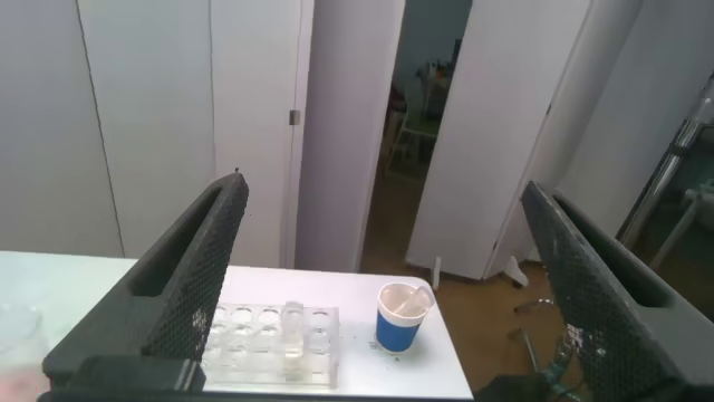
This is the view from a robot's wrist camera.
Work out how far the spot at pixel 340,265 is from the spot at pixel 601,335. I need it in metres. Just the number.
1.40
Out of the spot at pixel 479,115 and the spot at pixel 367,82, which one is the farther away?
spot at pixel 479,115
Which one is closer to the lens, the spot at pixel 596,113 or the spot at pixel 193,134, in this image?
spot at pixel 193,134
How far are the spot at pixel 596,113 and the spot at pixel 21,329 from each other in metres? Just the number.
2.02
